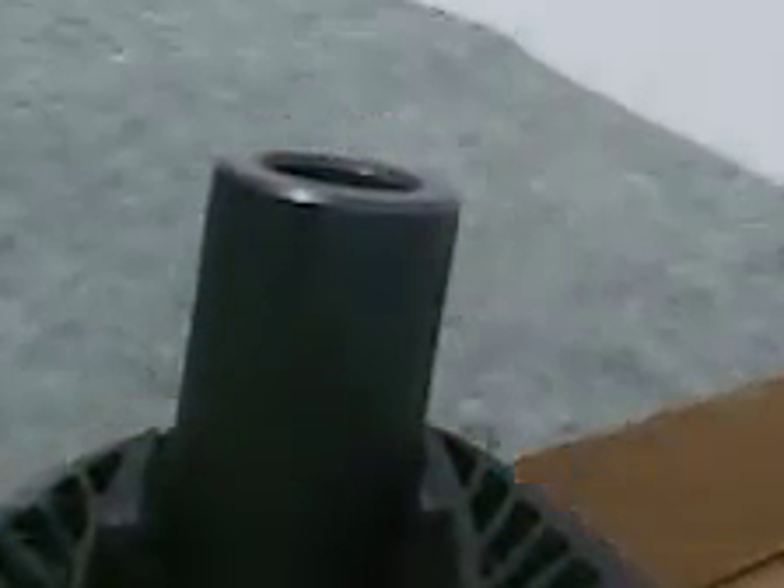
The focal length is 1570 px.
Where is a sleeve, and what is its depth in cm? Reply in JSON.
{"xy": [316, 355], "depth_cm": 11.4}
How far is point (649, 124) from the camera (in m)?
0.477
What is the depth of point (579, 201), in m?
0.409
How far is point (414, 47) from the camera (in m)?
0.479
